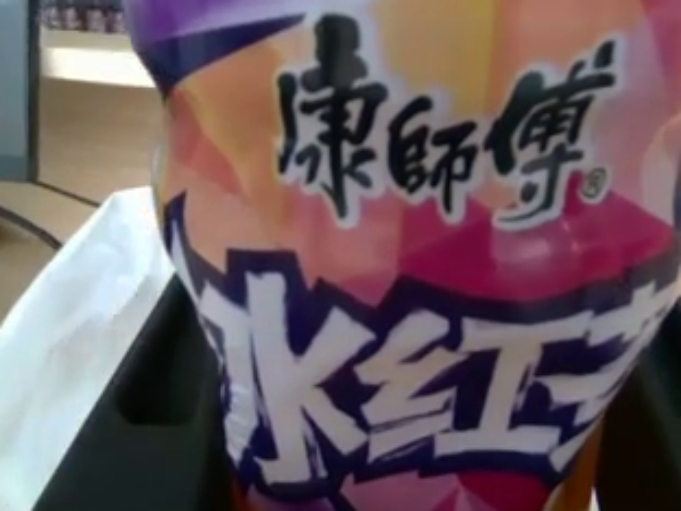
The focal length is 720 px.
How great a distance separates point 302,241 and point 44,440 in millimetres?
231

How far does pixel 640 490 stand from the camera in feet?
0.273

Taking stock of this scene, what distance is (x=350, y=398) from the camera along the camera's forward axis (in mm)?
68

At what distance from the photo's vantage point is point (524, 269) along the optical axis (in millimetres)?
61

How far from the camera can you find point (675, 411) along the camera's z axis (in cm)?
8.7

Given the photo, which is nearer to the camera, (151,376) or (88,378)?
(151,376)

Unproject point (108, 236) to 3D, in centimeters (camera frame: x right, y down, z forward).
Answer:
(-9.0, -0.7, 27.7)

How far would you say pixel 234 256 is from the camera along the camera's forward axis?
64 millimetres

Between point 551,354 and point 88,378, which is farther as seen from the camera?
point 88,378

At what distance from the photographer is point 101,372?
29.4 centimetres

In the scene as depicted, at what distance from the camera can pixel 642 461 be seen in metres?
0.083

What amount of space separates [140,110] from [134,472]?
18.45 inches

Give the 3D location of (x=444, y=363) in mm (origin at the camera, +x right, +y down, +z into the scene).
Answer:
(9, 10, 65)

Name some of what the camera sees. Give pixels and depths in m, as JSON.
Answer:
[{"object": "bottle", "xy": [448, 171], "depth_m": 0.057}]

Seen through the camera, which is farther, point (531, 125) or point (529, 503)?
point (529, 503)

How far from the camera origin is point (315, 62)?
0.054m

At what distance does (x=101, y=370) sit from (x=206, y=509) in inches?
9.28

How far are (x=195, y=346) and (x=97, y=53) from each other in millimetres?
372
